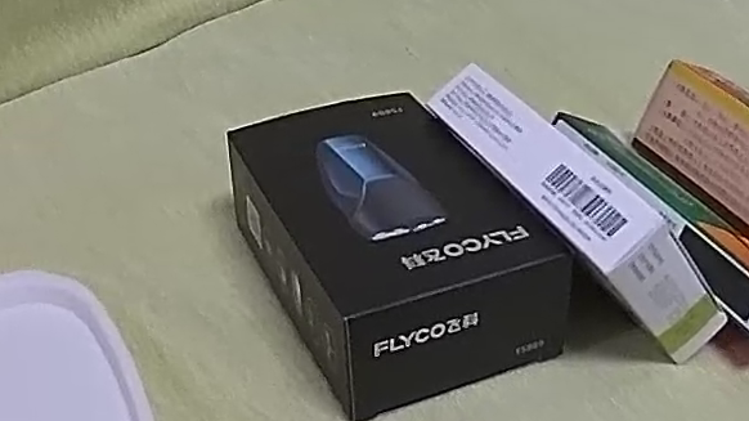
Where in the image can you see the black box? (x=397, y=247)
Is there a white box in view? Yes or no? yes
